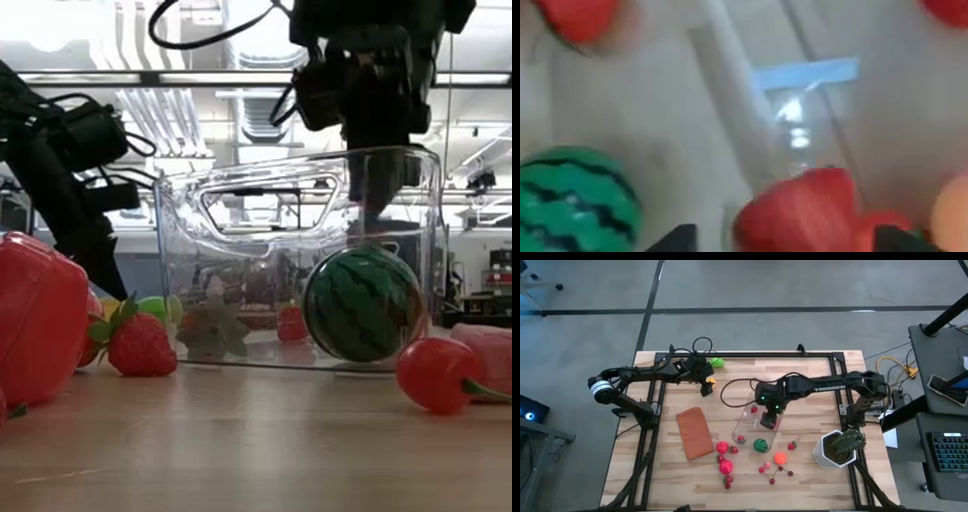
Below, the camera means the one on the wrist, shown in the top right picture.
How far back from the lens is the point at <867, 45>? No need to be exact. 207mm.
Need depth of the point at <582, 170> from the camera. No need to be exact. 190mm.
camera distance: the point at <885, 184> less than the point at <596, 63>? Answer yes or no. Yes.
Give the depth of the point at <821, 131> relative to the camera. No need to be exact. 214mm.
